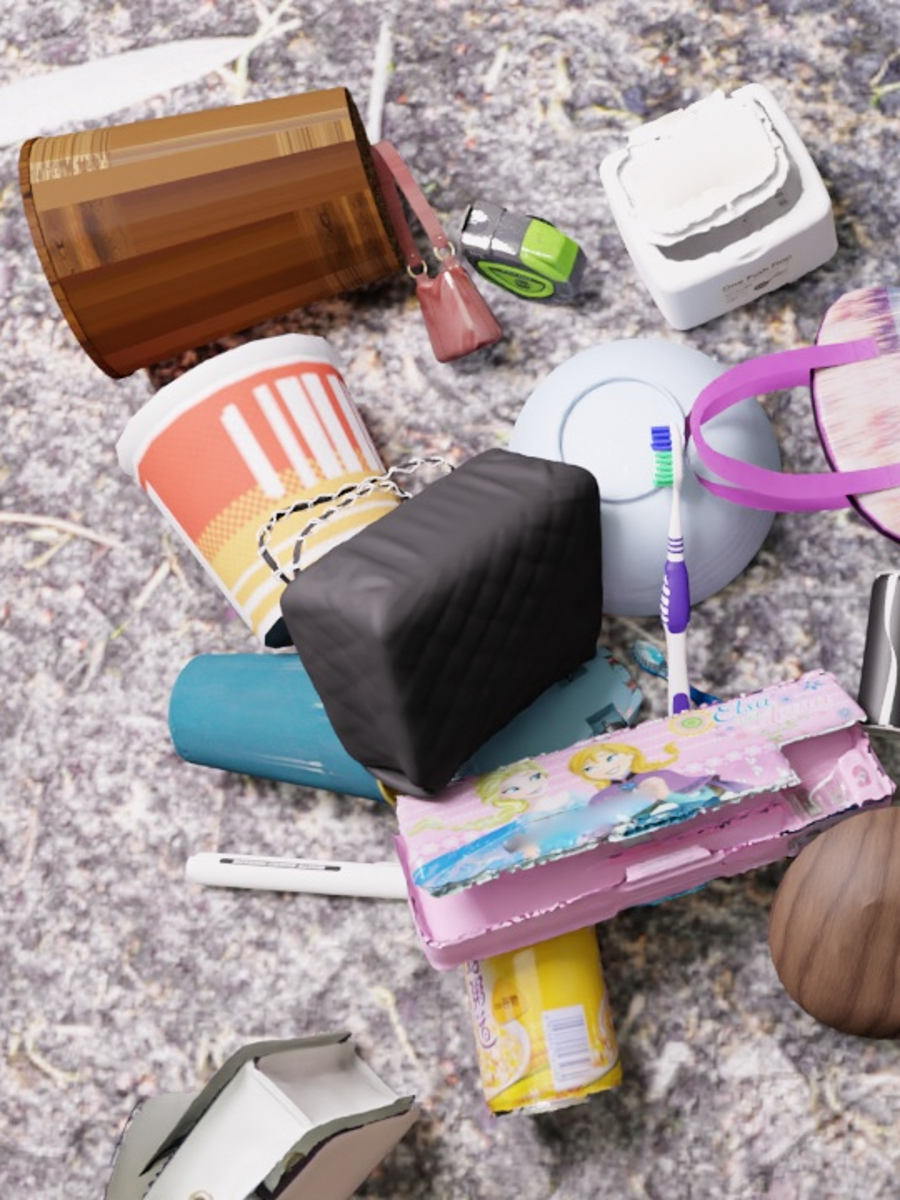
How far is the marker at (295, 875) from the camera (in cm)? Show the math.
Opposite edges: (184, 870), (405, 882)
Actual size across the view: about 11.5 cm
Apparent size = sqrt((405 - 184)^2 + (882 - 870)^2) = 221 px
Focal length: about 1530 px
Distance from the camera = focal length * actual size / apparent size = 1530 * 11.5 / 221 = 79.6 cm
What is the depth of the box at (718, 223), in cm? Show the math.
Opposite edges: (625, 246), (813, 160)
Actual size across the view: about 10.9 cm
Apparent size = sqrt((813 - 625)^2 + (246 - 160)^2) = 207 px
Distance from the camera = focal length * actual size / apparent size = 1530 * 10.9 / 207 = 80.6 cm
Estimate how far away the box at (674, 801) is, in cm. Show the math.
Opposite edges: (408, 893), (872, 747)
Actual size across the view: about 22.6 cm
Apparent size = sqrt((872 - 408)^2 + (893 - 747)^2) = 486 px
Distance from the camera = focal length * actual size / apparent size = 1530 * 22.6 / 486 = 71.1 cm
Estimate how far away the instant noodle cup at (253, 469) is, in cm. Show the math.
Opposite edges: (122, 431), (289, 643)
Actual size across the view: about 14.0 cm
Apparent size = sqrt((289 - 122)^2 + (643 - 431)^2) = 270 px
Distance from the camera = focal length * actual size / apparent size = 1530 * 14.0 / 270 = 79.3 cm
